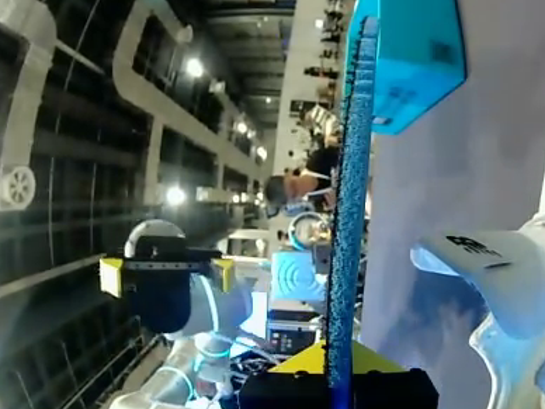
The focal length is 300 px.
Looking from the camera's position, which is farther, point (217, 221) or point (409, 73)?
point (217, 221)

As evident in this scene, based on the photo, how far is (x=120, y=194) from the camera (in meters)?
5.85

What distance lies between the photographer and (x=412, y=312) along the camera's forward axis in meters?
0.50

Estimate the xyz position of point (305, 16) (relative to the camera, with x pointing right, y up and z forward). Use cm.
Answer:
(56.5, 490.2, 656.0)

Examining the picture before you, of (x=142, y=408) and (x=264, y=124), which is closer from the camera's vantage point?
(x=142, y=408)

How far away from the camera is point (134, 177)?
622.8 centimetres

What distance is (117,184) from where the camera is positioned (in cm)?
575.5

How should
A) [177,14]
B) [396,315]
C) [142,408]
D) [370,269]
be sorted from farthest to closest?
[177,14]
[370,269]
[396,315]
[142,408]

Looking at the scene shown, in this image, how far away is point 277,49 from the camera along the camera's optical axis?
25.199 ft

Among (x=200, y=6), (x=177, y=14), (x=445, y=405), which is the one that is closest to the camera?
(x=445, y=405)

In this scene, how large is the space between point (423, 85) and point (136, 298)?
49.3 cm

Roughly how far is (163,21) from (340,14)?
435.5 centimetres

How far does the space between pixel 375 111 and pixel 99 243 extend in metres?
6.15

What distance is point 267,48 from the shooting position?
25.391 ft

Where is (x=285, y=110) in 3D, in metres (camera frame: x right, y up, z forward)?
(0.274, 2.470, 7.523)

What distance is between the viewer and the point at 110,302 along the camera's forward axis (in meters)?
5.56

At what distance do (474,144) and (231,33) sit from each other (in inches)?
356.50

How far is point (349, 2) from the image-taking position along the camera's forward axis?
5920mm

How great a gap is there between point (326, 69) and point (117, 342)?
325.13 inches

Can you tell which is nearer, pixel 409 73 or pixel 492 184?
pixel 492 184

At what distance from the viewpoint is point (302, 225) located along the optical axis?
10.952 feet

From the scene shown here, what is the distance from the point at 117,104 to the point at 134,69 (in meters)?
0.90

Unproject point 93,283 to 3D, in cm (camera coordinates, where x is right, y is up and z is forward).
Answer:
(-375.1, -143.3, 510.1)
